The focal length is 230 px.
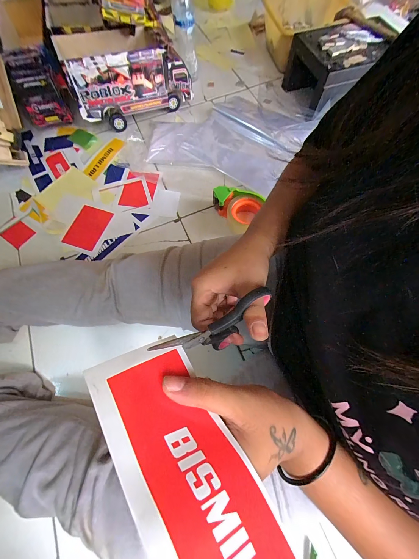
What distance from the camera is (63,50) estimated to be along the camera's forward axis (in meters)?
0.57

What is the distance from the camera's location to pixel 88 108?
595 mm

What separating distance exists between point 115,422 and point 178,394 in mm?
37

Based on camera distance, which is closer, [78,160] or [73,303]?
[73,303]

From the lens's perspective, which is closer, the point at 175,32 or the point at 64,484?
the point at 64,484

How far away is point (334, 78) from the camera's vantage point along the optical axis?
599 mm

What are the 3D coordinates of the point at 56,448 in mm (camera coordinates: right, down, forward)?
(-214, 237, 316)

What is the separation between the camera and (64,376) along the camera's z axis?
1.497ft

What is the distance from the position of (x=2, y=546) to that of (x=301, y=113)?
115.7 centimetres

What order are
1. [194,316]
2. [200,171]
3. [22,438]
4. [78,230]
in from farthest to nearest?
1. [200,171]
2. [78,230]
3. [22,438]
4. [194,316]

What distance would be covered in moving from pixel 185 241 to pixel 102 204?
24.9 cm

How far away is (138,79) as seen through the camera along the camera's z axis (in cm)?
59.6

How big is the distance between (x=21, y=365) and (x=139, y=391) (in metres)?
0.48

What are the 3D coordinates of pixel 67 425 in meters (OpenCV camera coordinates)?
(-0.214, 0.220, 0.339)

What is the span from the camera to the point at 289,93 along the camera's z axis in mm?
750

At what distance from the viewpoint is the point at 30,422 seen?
35.6cm

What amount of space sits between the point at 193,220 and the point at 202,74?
58.0cm

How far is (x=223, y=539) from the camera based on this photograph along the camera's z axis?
108 millimetres

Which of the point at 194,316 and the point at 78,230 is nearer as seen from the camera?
the point at 194,316

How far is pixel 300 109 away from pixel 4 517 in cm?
114.3

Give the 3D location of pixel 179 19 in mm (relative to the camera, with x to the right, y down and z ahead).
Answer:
(-84, -735, 639)

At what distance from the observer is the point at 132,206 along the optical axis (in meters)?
0.59

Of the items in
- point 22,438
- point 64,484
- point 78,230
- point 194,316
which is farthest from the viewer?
point 78,230
